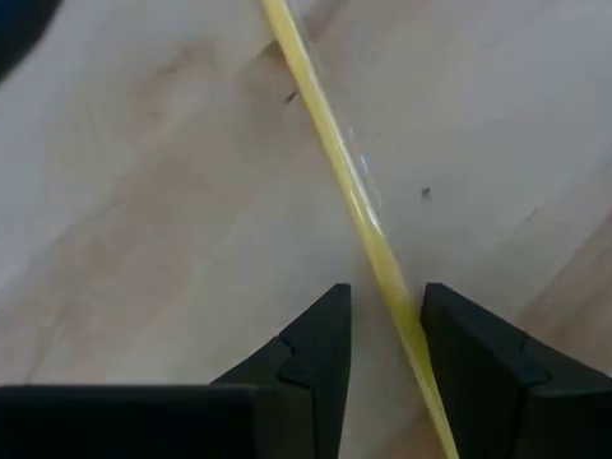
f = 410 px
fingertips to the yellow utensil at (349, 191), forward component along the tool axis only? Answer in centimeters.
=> 1.6 cm.
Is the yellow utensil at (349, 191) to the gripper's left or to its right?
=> Left.
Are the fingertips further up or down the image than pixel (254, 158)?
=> Down.
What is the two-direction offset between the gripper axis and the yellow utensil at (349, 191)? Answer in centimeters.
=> Left by 1.1 cm and up by 2.7 cm.
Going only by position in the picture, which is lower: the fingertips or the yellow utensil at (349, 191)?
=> The fingertips.
